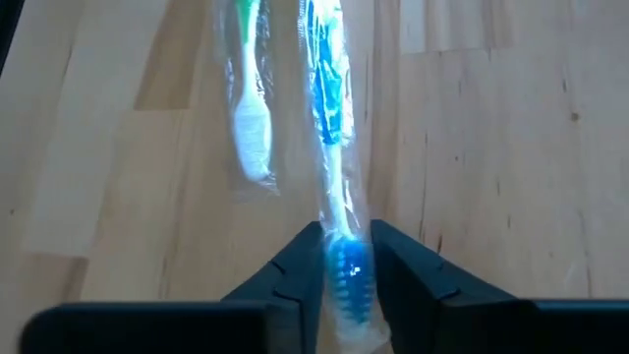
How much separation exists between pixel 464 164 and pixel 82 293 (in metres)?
0.163

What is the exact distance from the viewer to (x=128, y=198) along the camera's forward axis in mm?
141

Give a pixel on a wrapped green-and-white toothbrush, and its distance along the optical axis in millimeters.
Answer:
(249,108), 120 millimeters

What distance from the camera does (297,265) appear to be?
0.072 metres

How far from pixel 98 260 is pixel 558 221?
17.7cm

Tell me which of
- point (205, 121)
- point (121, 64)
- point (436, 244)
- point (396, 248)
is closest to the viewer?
point (396, 248)

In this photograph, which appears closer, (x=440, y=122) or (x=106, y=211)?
(x=440, y=122)

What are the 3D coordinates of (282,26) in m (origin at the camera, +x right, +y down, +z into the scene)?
(-0.017, -0.067, 0.142)

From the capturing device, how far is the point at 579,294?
0.094 meters

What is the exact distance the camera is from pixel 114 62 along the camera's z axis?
0.162 metres

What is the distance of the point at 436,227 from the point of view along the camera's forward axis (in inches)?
4.23

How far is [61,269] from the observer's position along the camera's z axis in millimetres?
141

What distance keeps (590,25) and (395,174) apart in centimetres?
8.4

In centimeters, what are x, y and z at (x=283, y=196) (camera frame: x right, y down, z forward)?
(-1.5, 0.7, 12.3)

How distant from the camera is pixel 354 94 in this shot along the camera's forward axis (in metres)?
0.126

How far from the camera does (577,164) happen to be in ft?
0.332

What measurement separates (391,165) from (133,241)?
0.112 meters

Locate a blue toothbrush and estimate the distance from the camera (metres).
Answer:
(329, 128), 0.106 metres

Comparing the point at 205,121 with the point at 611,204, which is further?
the point at 205,121
